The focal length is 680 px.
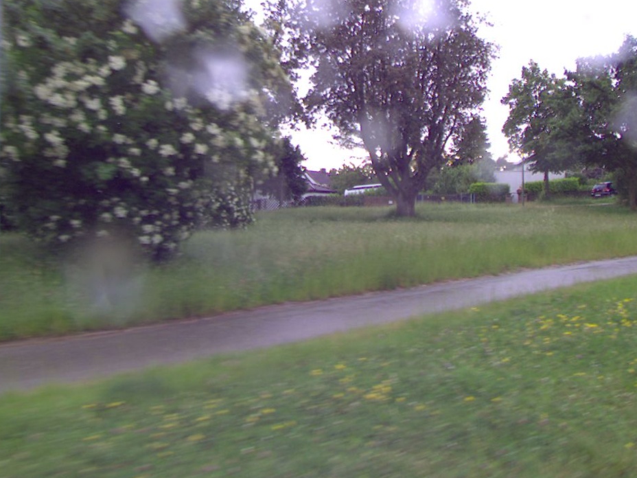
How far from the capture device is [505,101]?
162 ft

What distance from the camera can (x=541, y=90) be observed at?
46.9m

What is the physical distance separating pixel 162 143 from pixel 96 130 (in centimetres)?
89

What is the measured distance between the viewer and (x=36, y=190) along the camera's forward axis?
32.3 feet

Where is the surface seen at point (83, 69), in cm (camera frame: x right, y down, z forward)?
(-301, -208, 852)

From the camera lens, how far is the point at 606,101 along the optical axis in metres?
36.1

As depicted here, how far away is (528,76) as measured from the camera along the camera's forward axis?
48542 mm

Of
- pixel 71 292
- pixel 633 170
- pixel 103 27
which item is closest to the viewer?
pixel 71 292

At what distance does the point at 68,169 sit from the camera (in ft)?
31.2

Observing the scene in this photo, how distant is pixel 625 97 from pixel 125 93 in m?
33.5

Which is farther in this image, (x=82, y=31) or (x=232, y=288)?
(x=82, y=31)

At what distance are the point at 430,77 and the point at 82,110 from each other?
2425 centimetres

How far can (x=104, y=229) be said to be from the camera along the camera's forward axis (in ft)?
31.4

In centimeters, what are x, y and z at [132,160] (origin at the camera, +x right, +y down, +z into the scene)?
(-251, -102, 907)

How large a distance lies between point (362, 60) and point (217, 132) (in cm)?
1953

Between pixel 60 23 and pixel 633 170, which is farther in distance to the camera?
pixel 633 170

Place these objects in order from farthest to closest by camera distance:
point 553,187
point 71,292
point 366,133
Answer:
1. point 553,187
2. point 366,133
3. point 71,292

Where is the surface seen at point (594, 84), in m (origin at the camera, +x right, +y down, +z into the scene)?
(15.09, -8.15, 37.18)

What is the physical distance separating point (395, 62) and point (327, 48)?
11.3ft

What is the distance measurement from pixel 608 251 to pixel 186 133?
32.7ft

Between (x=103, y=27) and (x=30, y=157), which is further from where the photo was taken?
(x=103, y=27)

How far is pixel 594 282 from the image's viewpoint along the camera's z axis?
27.9 ft

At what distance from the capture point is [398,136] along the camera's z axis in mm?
34311
